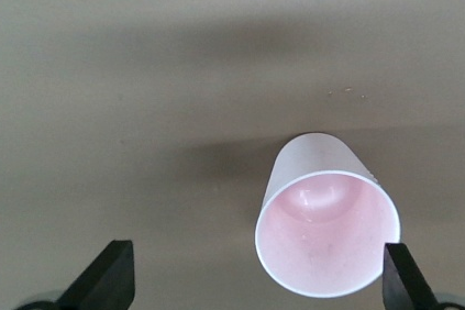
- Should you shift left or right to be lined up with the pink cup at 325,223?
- right
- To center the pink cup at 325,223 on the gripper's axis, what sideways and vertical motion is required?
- right 36 mm and down 36 mm
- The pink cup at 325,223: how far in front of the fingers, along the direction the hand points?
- around 117 mm
